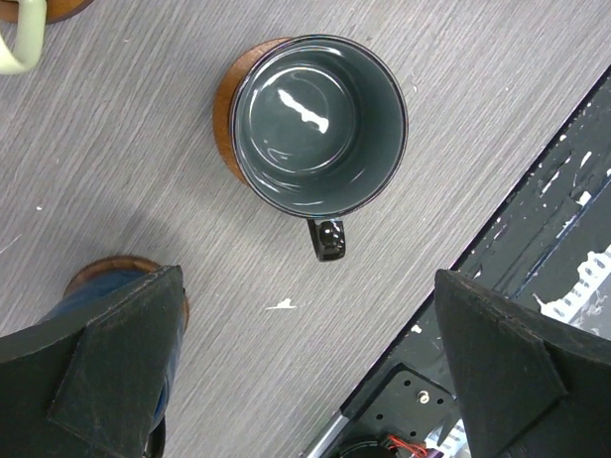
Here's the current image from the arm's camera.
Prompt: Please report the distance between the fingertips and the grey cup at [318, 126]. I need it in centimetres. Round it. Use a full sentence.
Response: The gap between the jaw tips and the grey cup at [318, 126] is about 17 centimetres.

